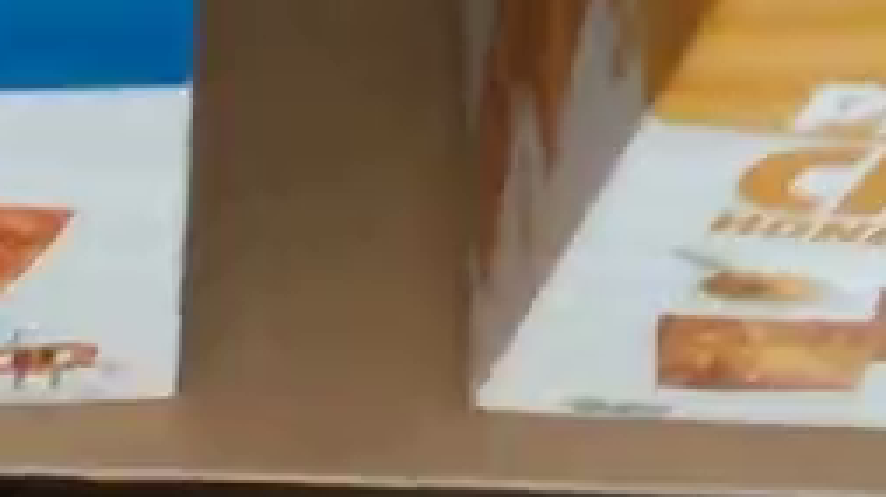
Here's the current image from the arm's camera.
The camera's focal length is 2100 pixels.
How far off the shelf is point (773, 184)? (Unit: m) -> 0.118
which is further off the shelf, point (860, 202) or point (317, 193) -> point (860, 202)
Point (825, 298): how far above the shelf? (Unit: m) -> 0.078
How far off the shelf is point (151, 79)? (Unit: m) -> 0.135
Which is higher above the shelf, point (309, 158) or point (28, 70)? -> point (28, 70)
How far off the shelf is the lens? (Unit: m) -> 0.322
